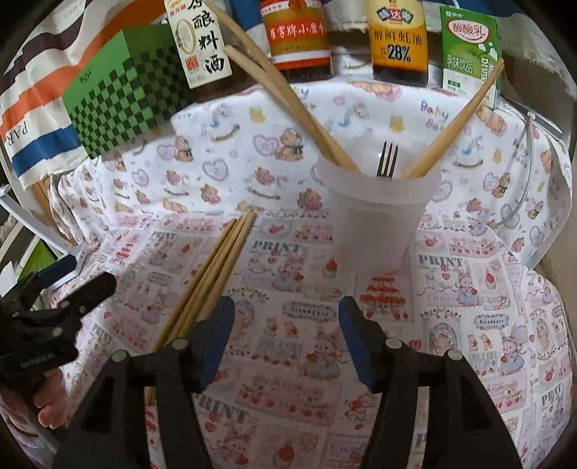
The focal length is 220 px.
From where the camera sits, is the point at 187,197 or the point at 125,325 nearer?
the point at 125,325

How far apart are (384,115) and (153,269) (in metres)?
0.303

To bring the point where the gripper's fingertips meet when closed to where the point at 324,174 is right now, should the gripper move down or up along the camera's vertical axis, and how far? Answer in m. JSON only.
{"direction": "up", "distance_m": 0.083}

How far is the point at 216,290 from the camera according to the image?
0.201 metres

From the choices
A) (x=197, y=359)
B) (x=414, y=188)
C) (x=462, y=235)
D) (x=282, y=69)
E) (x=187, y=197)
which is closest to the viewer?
(x=197, y=359)

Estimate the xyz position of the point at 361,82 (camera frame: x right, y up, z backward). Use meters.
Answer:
(0.066, 0.143, -0.151)

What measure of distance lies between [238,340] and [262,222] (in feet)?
0.473

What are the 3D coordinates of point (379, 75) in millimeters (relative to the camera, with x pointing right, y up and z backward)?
(90, 164, -155)

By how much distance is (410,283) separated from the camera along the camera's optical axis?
0.175 m

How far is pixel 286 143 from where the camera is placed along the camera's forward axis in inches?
8.10

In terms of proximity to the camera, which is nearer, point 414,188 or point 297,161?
point 414,188

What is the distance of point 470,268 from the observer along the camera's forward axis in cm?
16.7

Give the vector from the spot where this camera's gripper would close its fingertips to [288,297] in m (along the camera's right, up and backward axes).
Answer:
(0.000, -0.011, -0.059)

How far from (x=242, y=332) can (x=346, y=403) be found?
10.0 centimetres

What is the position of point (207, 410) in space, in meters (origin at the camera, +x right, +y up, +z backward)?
(-0.061, -0.127, -0.124)

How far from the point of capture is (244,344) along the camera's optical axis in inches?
6.40

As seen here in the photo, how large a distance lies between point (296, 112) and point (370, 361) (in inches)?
6.21

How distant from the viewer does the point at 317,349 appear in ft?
0.499

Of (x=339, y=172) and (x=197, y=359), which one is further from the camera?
(x=339, y=172)

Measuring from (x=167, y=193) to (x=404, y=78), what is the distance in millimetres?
329

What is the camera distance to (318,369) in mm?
141

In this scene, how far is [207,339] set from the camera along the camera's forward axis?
7.6 centimetres

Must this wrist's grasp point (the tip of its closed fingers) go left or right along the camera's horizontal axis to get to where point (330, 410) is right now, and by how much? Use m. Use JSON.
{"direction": "right", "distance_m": 0.029}

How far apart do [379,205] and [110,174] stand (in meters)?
0.388

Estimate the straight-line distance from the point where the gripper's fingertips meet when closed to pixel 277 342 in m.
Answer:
0.052

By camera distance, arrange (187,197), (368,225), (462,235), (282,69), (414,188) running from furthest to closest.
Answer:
(187,197) > (462,235) > (282,69) > (368,225) > (414,188)

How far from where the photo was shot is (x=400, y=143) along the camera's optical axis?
0.572ft
